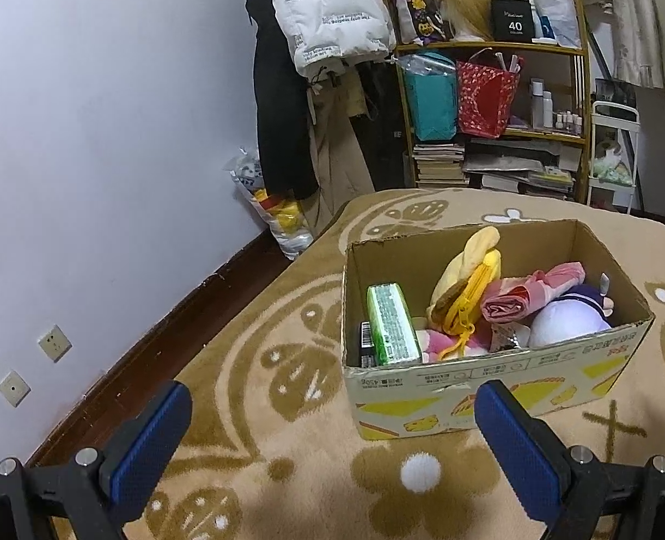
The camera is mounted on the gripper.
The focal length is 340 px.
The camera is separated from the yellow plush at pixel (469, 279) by 25.3 cm.
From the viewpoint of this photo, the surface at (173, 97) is 95.7 cm away.
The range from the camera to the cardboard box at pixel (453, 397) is 21.2 cm.
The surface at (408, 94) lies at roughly 105.7 cm from the camera.
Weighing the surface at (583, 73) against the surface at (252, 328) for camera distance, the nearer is the surface at (252, 328).
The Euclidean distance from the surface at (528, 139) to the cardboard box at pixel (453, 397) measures 117.7 cm.
